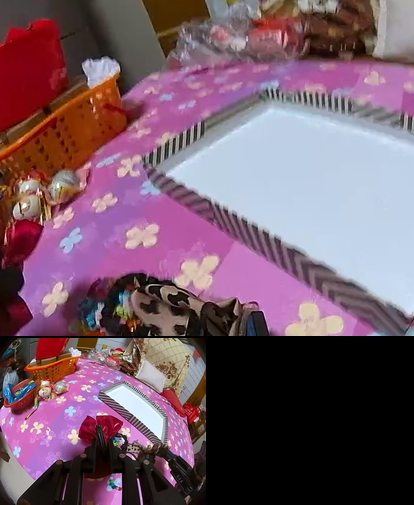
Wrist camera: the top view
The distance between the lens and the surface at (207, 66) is 856 mm.
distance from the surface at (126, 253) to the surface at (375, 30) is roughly 896 mm
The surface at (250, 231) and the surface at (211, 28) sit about 921 mm from each other.
